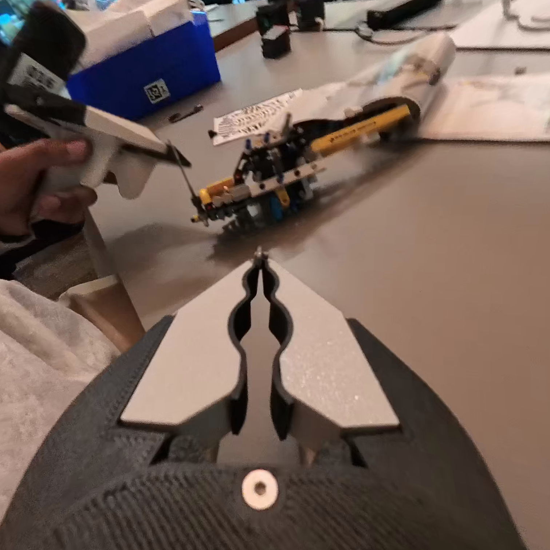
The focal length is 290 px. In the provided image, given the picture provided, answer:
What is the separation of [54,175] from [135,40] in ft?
1.350

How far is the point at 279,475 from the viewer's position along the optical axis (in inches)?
1.98

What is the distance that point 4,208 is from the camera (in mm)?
246

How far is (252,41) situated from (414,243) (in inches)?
31.09

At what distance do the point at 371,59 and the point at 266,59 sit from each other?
255 mm

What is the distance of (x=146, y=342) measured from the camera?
82mm

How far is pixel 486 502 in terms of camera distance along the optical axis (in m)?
0.052

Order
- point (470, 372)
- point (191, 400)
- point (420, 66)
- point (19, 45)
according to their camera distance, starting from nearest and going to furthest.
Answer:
point (191, 400)
point (470, 372)
point (19, 45)
point (420, 66)

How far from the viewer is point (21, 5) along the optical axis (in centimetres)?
406.4

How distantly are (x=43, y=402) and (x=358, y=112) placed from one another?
33.1 centimetres

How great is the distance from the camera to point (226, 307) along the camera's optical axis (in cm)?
9.7

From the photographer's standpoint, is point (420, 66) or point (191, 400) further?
point (420, 66)

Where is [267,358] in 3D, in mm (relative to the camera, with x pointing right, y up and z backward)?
(-5, -55, -190)

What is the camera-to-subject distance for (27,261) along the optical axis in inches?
67.87

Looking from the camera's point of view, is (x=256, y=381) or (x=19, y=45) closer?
(x=256, y=381)

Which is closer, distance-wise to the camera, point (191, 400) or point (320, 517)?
point (320, 517)

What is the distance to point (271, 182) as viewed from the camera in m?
0.251

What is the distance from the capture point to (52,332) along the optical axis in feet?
0.683

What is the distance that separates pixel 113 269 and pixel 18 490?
288mm

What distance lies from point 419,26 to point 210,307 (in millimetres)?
650

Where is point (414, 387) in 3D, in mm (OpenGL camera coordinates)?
(34, -28, -73)

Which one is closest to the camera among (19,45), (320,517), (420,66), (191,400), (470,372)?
(320,517)

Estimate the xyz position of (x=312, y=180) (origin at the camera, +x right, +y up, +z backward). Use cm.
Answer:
(3.5, 9.0, -28.8)
